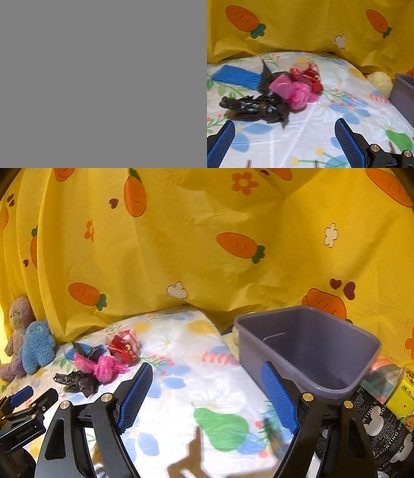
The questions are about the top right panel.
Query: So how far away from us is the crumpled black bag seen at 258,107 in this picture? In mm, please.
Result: 224
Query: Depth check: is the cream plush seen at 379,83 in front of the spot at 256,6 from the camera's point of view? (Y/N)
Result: N
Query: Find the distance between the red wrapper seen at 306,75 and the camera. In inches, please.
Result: 11
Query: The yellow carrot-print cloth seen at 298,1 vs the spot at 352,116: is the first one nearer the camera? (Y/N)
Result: N
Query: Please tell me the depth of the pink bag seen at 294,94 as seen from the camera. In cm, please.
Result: 24
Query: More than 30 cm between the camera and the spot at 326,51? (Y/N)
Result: Y
